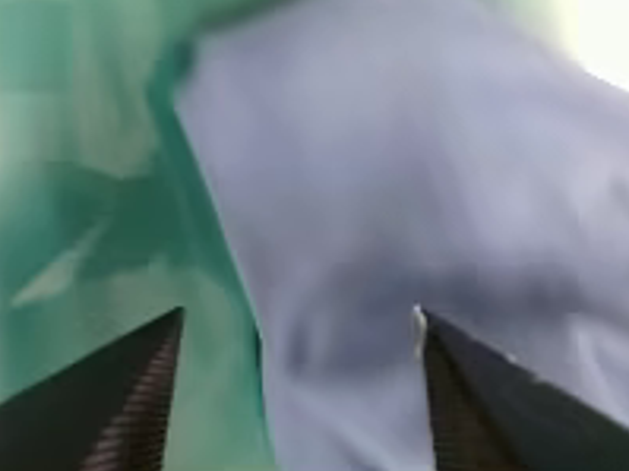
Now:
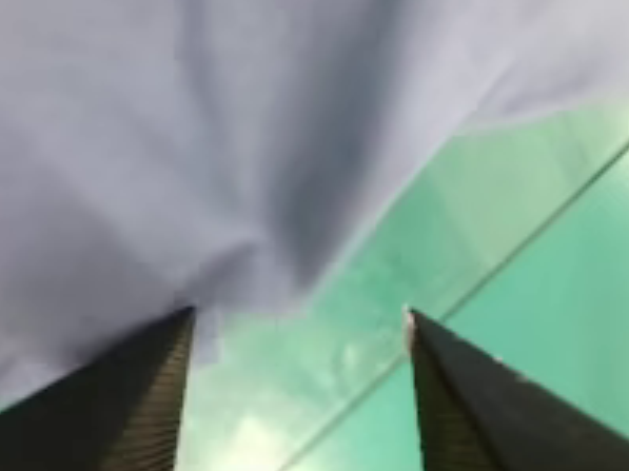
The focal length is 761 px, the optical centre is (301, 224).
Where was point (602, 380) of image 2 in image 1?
out of view
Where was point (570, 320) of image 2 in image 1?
out of view
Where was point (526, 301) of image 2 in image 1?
out of view
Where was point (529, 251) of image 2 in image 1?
out of view
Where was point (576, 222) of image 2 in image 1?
out of view
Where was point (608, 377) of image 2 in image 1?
out of view
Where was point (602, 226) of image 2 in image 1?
out of view
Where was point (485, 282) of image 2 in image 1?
out of view
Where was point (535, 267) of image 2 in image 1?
out of view
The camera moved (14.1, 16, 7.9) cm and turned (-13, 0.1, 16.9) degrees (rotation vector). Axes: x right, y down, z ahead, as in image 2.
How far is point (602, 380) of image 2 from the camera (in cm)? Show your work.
Same point in image 1: out of view, so can't triangulate
Depth ≈ 41.5 cm
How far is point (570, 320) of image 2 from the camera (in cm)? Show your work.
Same point in image 1: out of view, so can't triangulate
Depth ≈ 39.5 cm
